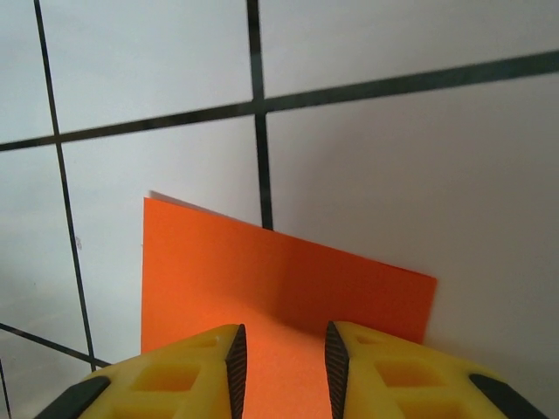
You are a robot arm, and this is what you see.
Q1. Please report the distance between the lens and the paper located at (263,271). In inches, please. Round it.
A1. 4 inches

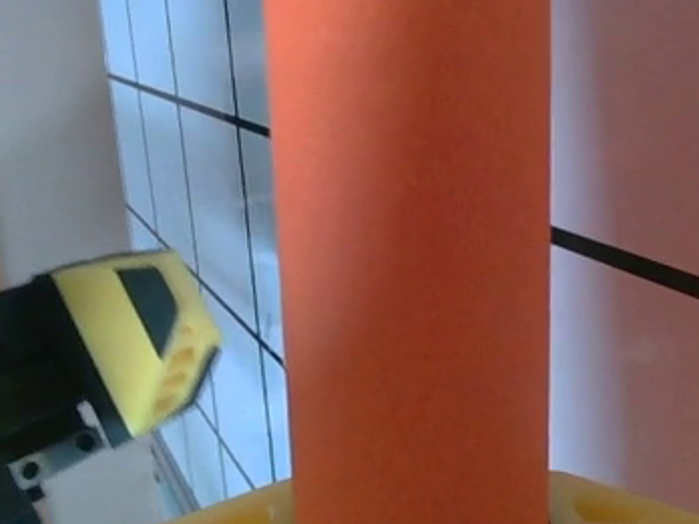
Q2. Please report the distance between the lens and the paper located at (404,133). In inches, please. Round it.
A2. 2 inches

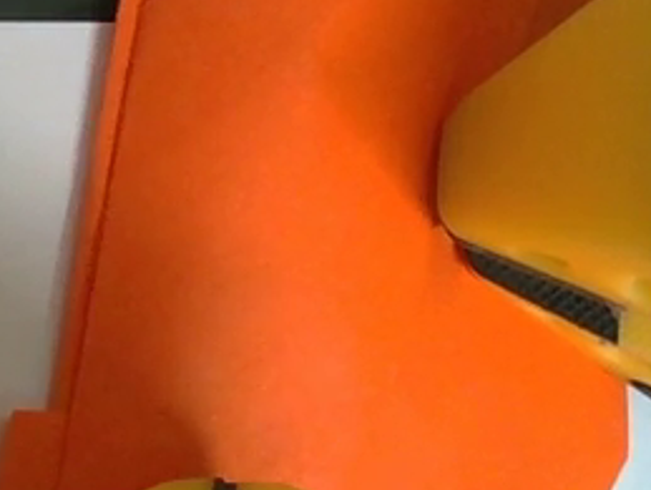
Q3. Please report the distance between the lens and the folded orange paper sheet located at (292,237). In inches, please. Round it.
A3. 4 inches

